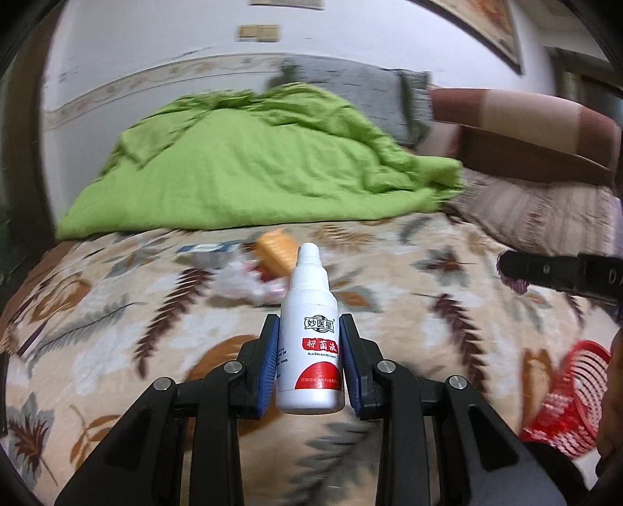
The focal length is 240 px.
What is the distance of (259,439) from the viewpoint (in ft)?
0.484

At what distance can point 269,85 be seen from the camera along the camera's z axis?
29.86 inches

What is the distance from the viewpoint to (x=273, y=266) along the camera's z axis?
329 mm

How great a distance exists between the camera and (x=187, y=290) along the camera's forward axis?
0.319 metres

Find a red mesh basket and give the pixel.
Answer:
(567, 401)

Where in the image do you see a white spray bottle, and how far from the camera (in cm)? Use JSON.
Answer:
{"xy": [310, 350], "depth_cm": 9.3}

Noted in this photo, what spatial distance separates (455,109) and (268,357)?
1150 mm

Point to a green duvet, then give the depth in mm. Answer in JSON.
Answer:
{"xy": [249, 171], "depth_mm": 584}

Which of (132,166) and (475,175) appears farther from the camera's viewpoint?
(475,175)

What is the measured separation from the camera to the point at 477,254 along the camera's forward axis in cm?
44.0

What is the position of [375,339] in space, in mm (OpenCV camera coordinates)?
(73, 90, 254)

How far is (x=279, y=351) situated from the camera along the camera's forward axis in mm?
98

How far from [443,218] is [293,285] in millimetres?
654

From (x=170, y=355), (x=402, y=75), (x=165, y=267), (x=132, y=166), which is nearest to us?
(x=170, y=355)

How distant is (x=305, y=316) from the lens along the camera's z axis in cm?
10.5

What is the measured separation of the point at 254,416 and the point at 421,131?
1.113 meters

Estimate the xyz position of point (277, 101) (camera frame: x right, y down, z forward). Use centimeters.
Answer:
(-11.5, -55.9, 71.2)

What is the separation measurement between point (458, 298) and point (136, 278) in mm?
508

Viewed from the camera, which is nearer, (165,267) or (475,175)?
(165,267)

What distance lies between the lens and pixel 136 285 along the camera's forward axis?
0.300 metres
